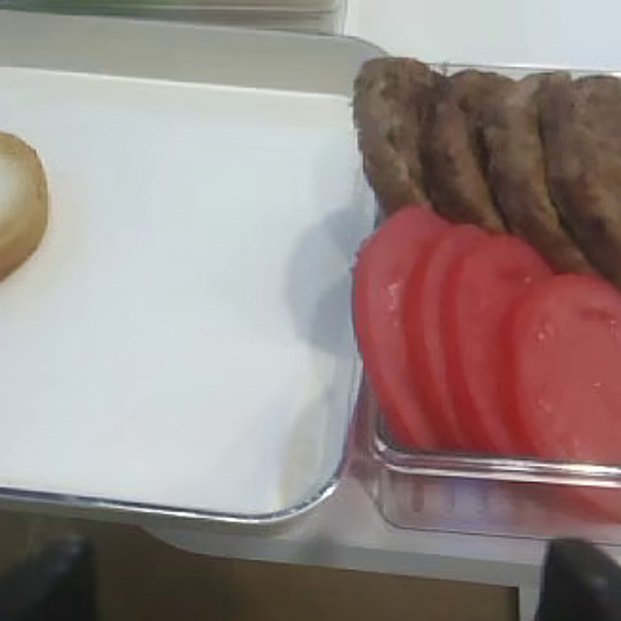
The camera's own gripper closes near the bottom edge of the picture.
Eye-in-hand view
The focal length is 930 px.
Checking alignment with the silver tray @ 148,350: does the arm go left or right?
Left.
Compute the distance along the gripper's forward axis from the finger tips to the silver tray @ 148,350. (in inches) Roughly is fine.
9 inches.
